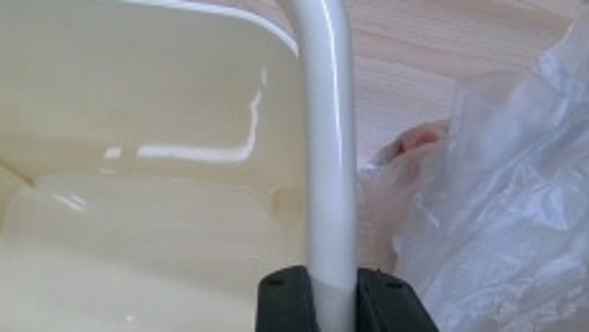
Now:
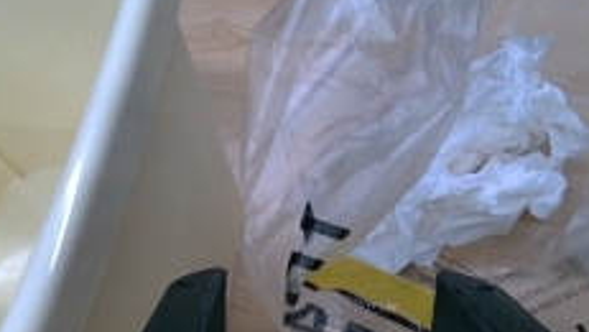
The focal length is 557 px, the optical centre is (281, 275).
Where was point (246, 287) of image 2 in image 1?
hidden
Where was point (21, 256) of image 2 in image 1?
[47, 279]
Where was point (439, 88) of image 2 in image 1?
out of view
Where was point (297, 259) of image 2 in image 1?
out of view
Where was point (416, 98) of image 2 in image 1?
[581, 292]
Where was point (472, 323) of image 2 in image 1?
on the gripper
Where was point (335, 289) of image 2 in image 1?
out of view
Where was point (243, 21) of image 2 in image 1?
out of view
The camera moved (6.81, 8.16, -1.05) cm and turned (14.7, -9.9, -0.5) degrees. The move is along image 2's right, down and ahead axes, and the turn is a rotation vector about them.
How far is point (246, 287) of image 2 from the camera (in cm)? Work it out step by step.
Match in image 1: hidden, so can't triangulate
Depth by eye ≈ 26.4 cm
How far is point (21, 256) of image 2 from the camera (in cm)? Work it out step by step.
Match in image 1: (47, 279)
Lens distortion: small
With the camera's turn undone = (47, 279) rotated by (-14.7, 9.9, 0.5) degrees = (147, 420)
Disparity in y = 420 − 256 = 164 px
Pixels from centre = 420 − 275 = 145 px
Depth = (focal length × move down − pixels from centre × move ahead) ÷ disparity = (557 × 8.16 − 145 × (-1.05)) ÷ 164 = (4545.12 − (-152.25)) ÷ 164 = 4697.37 ÷ 164 = 28.6 cm
